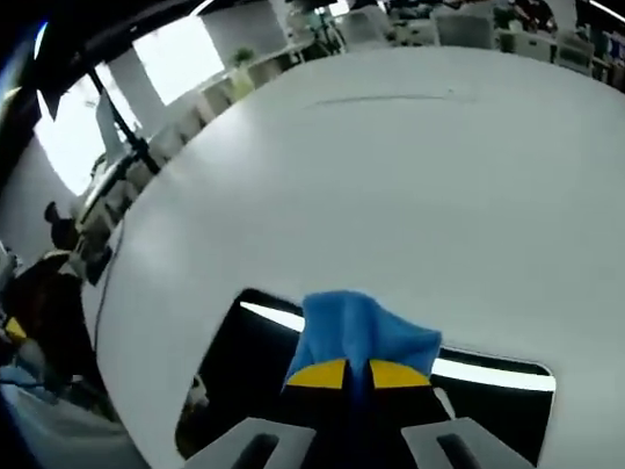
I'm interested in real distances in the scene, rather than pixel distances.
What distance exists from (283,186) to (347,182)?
0.08 meters

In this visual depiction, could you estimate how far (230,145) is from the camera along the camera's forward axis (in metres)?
0.45

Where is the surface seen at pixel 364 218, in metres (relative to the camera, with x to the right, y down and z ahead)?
(0.043, -0.013, 0.198)

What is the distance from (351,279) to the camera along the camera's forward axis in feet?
0.55

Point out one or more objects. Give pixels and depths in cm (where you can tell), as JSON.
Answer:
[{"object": "mirror", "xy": [484, 402]}, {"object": "blue cleaning cloth", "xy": [362, 329], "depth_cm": 11.0}]

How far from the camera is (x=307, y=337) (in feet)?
0.40

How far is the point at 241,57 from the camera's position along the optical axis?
11.540 ft

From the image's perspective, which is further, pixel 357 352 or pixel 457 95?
pixel 457 95

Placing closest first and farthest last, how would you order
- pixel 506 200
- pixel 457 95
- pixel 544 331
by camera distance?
pixel 544 331, pixel 506 200, pixel 457 95

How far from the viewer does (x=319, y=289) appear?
0.563 feet

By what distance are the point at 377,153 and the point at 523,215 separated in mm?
164

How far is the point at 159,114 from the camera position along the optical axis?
3.66m

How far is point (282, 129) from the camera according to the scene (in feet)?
1.31

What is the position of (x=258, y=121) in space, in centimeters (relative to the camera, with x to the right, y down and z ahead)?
(-12.5, -24.8, 49.0)

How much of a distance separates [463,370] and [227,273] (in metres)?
0.20

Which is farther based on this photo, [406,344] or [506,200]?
[506,200]

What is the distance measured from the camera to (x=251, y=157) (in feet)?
1.20

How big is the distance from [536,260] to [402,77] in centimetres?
46.8
